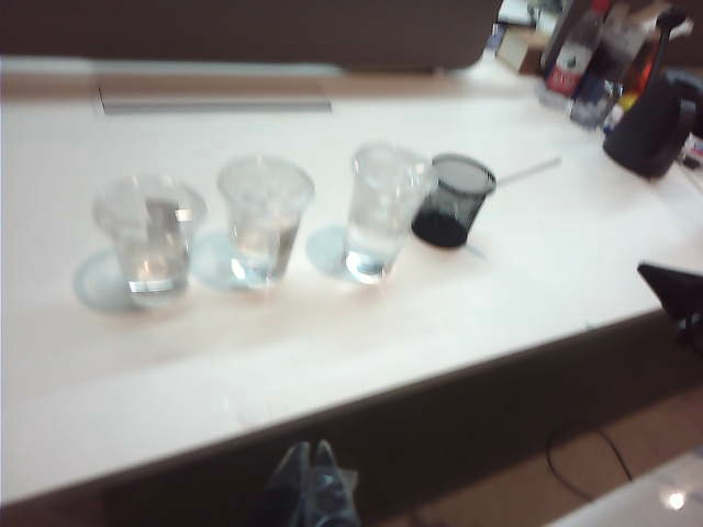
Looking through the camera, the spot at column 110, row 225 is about seventeen inches away.
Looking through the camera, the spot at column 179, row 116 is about thirty-one inches away.
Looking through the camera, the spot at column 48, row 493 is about fifteen inches away.
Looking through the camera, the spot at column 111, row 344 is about nineteen inches away.
